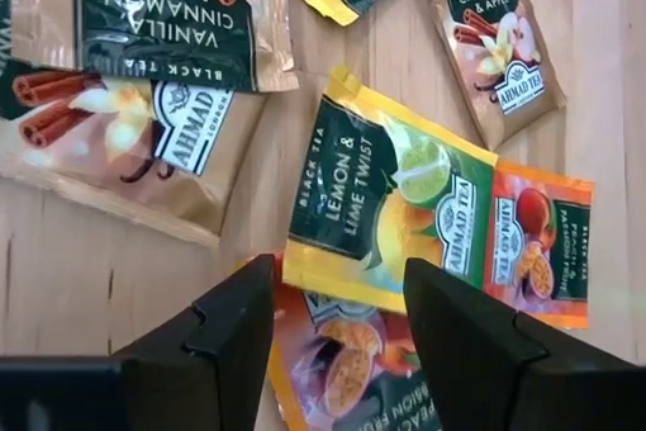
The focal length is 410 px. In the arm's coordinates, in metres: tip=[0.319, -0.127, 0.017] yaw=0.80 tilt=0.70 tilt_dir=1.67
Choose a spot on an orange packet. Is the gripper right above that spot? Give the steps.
Orange packet: at (335, 356)
Where the gripper would land: (329, 277)
Error right in the image ~ 0.005 m
Error up in the image ~ -0.024 m
Image right, in the arm's axes = (cos(yaw), sin(yaw)) = (cos(0.80), sin(0.80)) = (0.697, 0.717)
Image up, in the arm's axes = (-sin(yaw), cos(yaw)) = (-0.717, 0.697)
Move = error right * image right + error up * image up = 0.005 * (0.697, 0.717) + (-0.024) * (-0.717, 0.697) = (0.021, -0.013) m
Goal = tip + move = (0.319, -0.127) + (0.021, -0.013) = (0.340, -0.140) m
Length of the move = sqrt(0.021**2 + (-0.013)**2) = 0.025 m
Lined up (within 0.02 m)? 0.025 >= 0.02, so no
